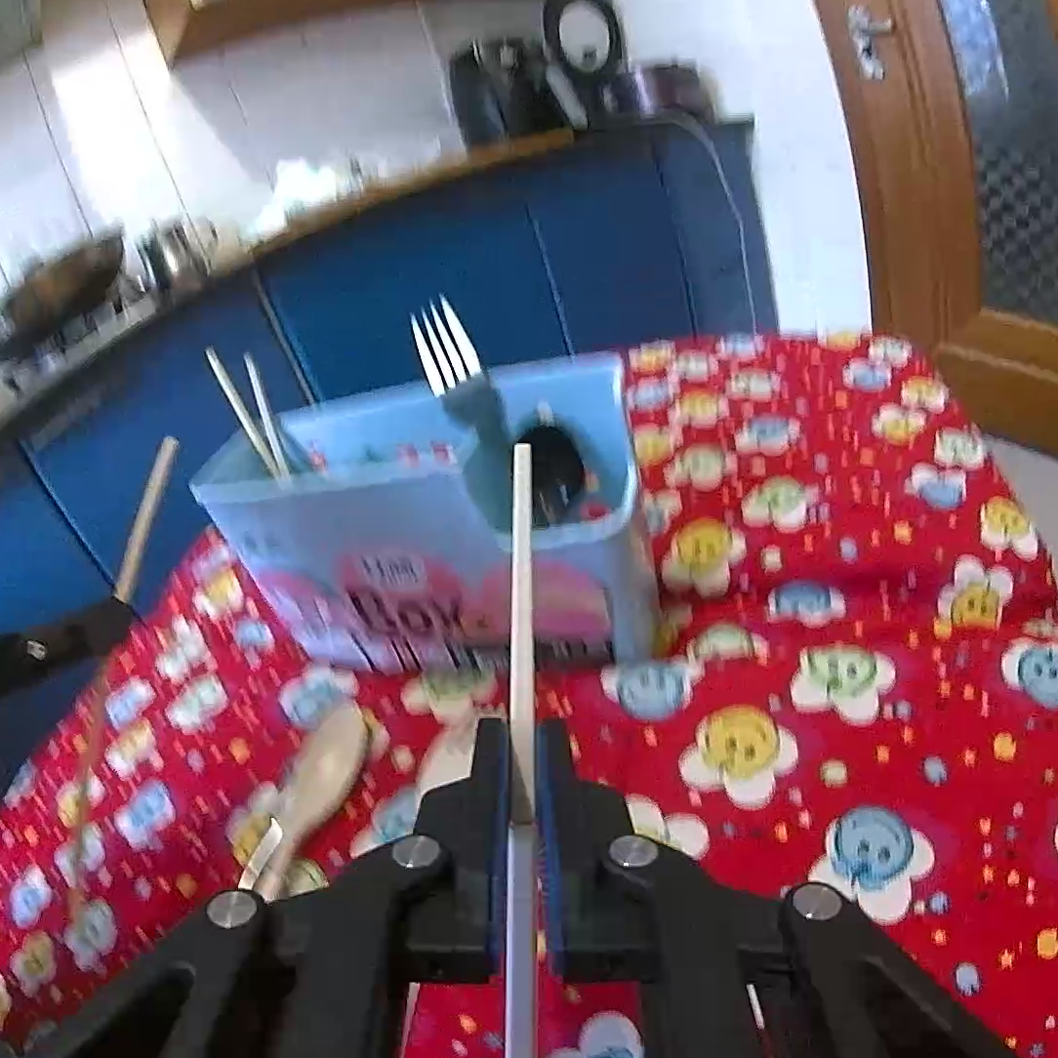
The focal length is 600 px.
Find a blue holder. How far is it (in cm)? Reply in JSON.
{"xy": [417, 532], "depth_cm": 21.3}
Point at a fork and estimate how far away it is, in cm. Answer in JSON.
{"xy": [447, 349], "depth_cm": 23.2}
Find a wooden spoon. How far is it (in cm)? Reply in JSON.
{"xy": [328, 765], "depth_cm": 22.8}
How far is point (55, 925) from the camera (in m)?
0.203
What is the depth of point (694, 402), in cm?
38.0
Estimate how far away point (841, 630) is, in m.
0.224
